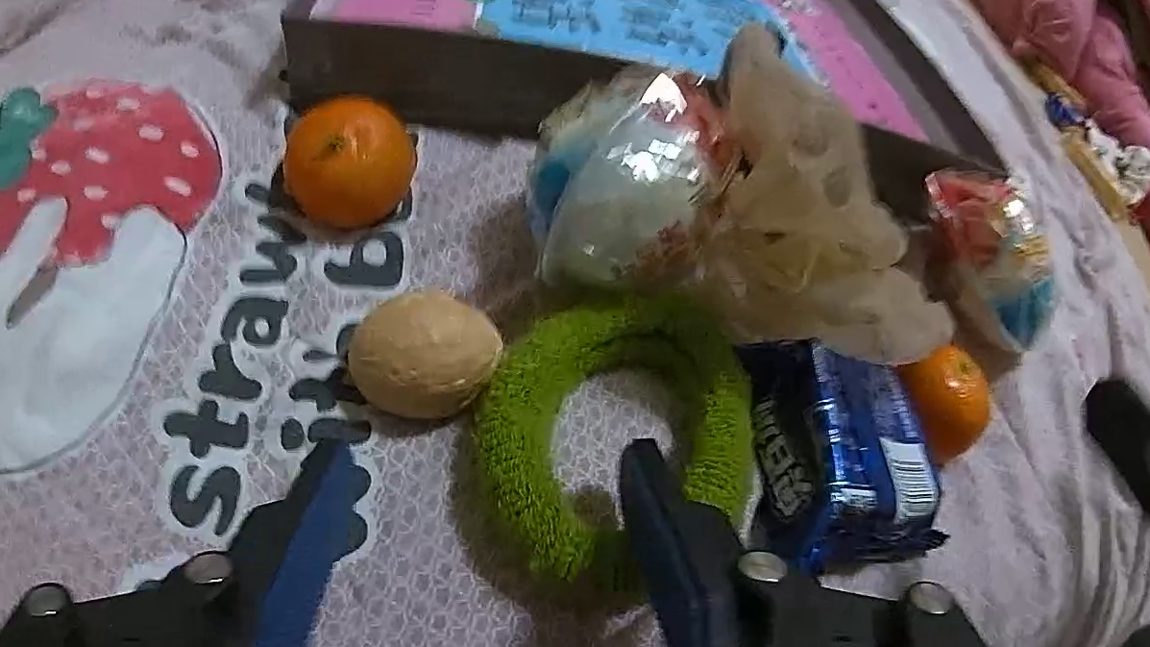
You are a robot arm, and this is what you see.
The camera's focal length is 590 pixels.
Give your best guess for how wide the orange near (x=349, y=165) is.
4 centimeters
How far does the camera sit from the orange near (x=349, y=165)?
15 centimeters
